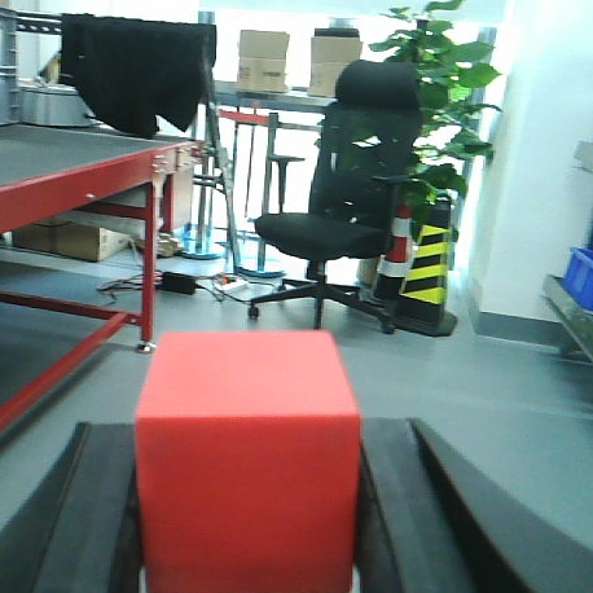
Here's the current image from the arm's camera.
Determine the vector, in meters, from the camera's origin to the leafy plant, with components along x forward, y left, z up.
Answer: (3.072, -1.011, 1.044)
